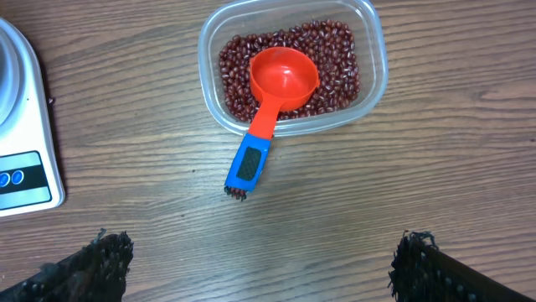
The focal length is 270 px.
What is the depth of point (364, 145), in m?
0.31
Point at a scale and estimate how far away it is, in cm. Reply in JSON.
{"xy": [32, 192], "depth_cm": 28.4}
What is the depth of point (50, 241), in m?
0.30
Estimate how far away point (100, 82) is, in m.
0.30
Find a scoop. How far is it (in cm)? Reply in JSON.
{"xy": [283, 72], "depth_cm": 27.6}
